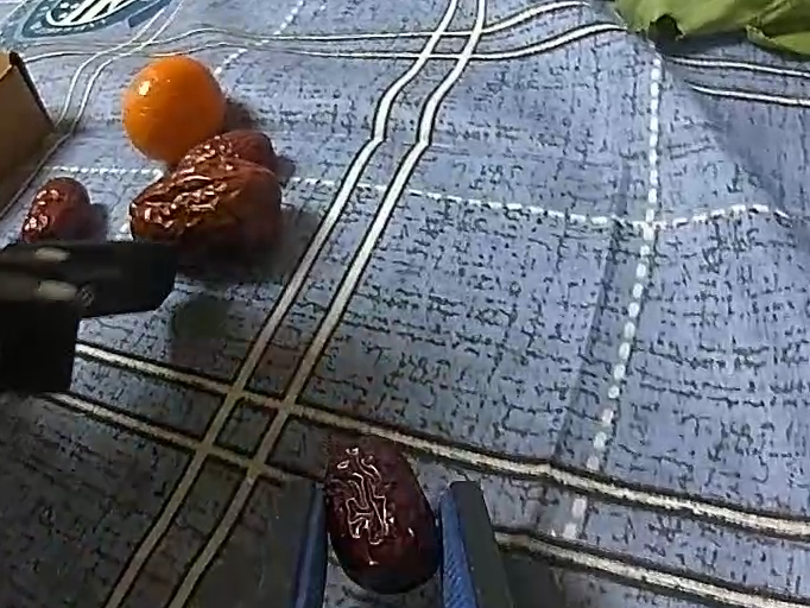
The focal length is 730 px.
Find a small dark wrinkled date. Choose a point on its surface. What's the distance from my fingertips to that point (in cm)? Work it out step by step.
Where the fingertips would meet: pixel (378, 516), depth ≈ 12.9 cm
Small dark wrinkled date: pixel (377, 517), depth ≈ 11.5 cm
Forward = object depth - fingertip depth = 11.5 - 12.9 = -1.4 cm
Right of the fingertips ≈ 0.0 cm
Down from the fingertips ≈ -0.4 cm
Distance = √(forward² + right² + down²) = √((-1.4)² + 0.0² + (-0.4)²) = 1.5 cm
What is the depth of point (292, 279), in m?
0.18
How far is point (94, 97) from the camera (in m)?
0.28
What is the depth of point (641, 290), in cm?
15.7
